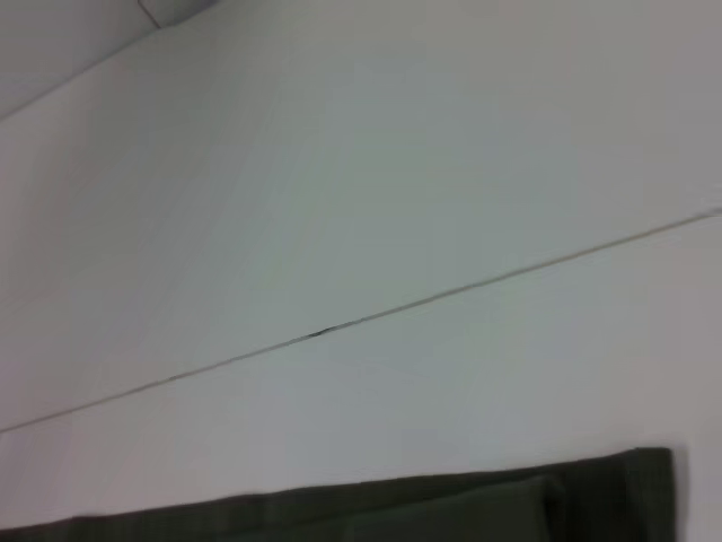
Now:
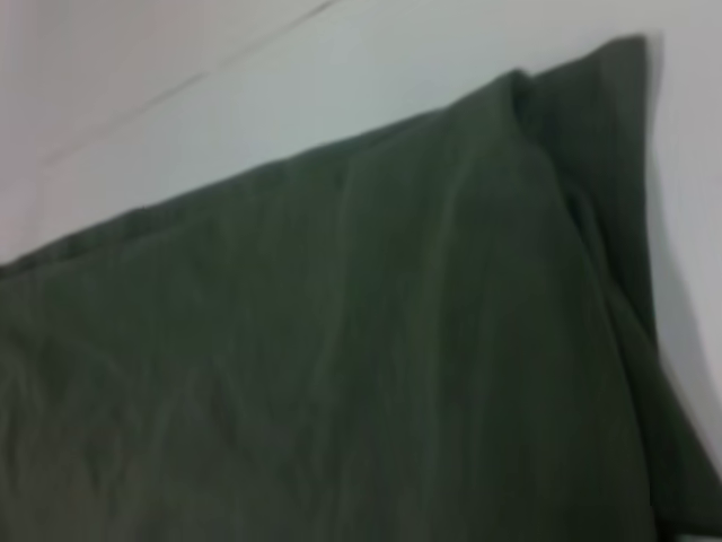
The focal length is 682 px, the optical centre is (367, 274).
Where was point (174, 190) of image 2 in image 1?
[132, 508]
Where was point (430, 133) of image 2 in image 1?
[444, 512]
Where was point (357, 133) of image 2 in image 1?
[355, 486]
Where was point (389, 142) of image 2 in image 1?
[395, 510]
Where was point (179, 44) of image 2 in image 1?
[165, 339]
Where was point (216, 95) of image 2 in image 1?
[197, 404]
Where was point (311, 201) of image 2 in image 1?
out of view
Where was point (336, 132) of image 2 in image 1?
[331, 479]
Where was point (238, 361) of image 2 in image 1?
out of view
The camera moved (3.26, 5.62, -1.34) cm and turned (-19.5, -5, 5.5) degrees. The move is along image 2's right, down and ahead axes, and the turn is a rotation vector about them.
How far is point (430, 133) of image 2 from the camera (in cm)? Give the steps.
Same point in image 1: (444, 512)
Lens distortion: small
With the camera's turn undone = (444, 512) rotated by (19.5, 5, -5.5) degrees = (510, 262)
Parallax in y = 262 - 133 = 129 px
Pixels from centre = 262 - 274 = -12 px
Depth = (focal length · move down - pixels from centre · move ahead) / parallax = (682 · 5.62 - (-12) · (-1.34)) / 129 = (3832.84 - 16.08) / 129 = 3816.76 / 129 = 29.6 cm
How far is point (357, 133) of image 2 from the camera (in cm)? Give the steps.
Same point in image 1: (355, 486)
Lens distortion: small
With the camera's turn undone = (355, 486) rotated by (19.5, 5, -5.5) degrees = (423, 245)
Parallax in y = 245 - 133 = 112 px
Pixels from centre = 245 - 274 = -29 px
Depth = (focal length · move down - pixels from centre · move ahead) / parallax = (682 · 5.62 - (-29) · (-1.34)) / 112 = (3832.84 - 38.86) / 112 = 3793.98 / 112 = 33.9 cm
